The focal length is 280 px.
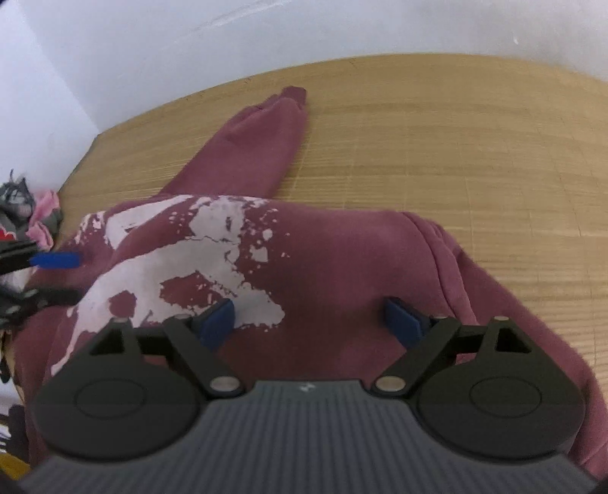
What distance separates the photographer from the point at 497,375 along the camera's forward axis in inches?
2.22

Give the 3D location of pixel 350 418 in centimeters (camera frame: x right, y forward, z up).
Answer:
(0.8, 5.0, -3.2)

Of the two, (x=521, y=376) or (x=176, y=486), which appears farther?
(x=521, y=376)

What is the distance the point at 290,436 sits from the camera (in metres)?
0.046

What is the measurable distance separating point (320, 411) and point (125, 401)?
0.147ft

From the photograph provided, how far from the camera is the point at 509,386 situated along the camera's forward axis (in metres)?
0.052

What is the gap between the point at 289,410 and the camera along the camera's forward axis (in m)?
0.053

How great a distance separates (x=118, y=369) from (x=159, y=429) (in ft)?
0.085

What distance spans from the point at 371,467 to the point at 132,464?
43mm

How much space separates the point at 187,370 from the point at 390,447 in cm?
5.6

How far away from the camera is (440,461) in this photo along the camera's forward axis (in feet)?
0.122

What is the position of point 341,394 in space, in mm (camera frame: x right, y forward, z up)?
(7, 58, -30)

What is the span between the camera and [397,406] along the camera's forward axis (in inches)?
2.08

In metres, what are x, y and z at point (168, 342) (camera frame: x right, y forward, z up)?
(-0.048, 0.084, -0.027)

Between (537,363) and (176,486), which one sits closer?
(176,486)

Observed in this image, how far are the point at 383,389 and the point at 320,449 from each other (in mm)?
23

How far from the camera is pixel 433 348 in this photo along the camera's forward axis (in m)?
0.076

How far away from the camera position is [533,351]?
0.064 meters

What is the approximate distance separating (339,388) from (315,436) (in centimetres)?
1.6

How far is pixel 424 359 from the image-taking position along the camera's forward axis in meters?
0.071
